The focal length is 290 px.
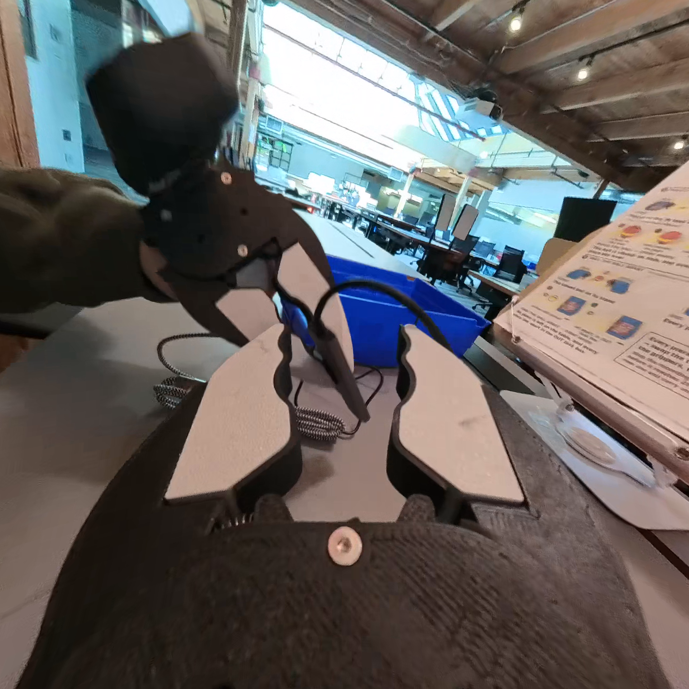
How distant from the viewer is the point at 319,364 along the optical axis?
38.8 cm

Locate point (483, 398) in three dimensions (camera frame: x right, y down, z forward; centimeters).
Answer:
(4.1, 1.6, 8.6)

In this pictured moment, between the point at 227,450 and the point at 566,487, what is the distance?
0.255ft

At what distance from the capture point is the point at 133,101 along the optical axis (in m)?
0.085

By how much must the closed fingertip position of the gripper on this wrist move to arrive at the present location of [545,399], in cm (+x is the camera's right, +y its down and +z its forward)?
(35.8, 10.6, 36.9)

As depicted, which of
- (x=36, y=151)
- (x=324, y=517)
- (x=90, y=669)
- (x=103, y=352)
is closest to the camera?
(x=90, y=669)

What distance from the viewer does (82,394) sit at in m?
0.234

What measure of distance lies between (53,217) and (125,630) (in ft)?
0.897

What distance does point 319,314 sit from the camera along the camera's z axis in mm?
183

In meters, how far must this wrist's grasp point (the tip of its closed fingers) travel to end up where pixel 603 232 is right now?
0.476

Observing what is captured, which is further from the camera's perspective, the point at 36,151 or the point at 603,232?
the point at 36,151

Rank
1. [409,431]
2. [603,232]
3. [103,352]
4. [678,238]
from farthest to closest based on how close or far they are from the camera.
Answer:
[603,232] > [678,238] > [103,352] > [409,431]

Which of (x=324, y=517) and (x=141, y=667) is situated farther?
(x=324, y=517)

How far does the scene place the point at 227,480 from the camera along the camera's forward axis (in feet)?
0.211

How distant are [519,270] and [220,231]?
4763 mm

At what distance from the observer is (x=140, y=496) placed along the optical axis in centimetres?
6.1

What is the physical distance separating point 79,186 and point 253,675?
30.2 cm

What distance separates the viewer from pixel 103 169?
14.211 feet

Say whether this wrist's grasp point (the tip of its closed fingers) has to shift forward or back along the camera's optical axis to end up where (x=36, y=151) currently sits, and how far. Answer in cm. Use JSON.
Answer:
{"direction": "forward", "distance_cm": 52.3}

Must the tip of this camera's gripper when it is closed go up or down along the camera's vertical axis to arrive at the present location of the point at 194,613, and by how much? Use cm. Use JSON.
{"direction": "down", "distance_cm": 4.8}

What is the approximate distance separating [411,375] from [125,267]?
23.2 centimetres

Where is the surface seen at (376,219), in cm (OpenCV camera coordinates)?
(49.5, -190.2, 440.9)

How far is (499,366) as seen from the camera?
0.603m

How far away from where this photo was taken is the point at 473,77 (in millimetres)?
4655

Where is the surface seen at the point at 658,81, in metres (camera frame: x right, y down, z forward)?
(3.879, -3.250, 3.569)

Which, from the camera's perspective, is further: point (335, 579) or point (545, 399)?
point (545, 399)

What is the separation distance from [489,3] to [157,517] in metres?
5.743
